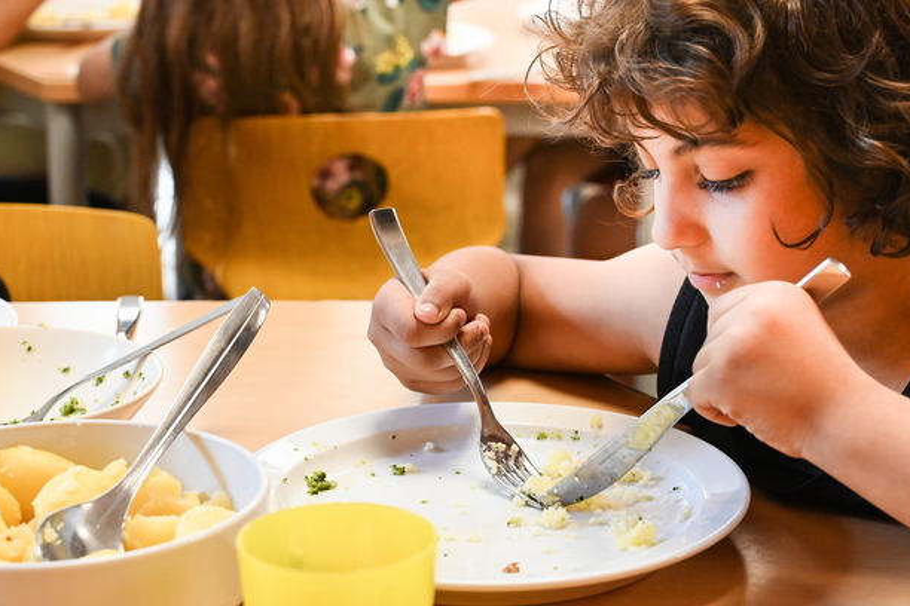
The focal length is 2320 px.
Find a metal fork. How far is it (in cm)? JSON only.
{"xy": [492, 431], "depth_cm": 124.5}
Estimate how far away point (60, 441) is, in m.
1.09
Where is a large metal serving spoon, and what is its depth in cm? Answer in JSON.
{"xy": [191, 397], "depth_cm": 109.4}
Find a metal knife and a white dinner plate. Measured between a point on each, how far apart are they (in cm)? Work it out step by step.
Metal knife: at (660, 418), depth: about 114.6 cm
White dinner plate: at (491, 517), depth: about 116.1 cm
Gap in the image plane: about 9.9 cm
Depth gap = 116.1 - 114.6 = 1.5 cm
Straight-line distance = sqrt(gap in the image plane^2 + depth gap^2) = sqrt(9.9^2 + 1.5^2) = 10.0 cm
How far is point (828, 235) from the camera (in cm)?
122.3
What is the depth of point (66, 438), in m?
1.09
